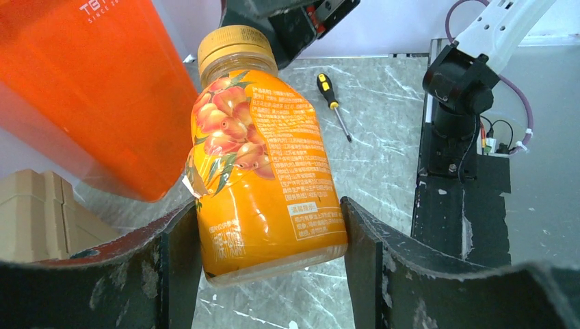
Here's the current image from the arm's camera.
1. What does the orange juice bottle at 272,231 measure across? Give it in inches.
2.2 in
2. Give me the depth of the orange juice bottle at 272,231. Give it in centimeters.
10.0 cm
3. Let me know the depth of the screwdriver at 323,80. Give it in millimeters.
636 mm
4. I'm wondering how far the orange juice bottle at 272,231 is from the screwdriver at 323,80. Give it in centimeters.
58.0 cm
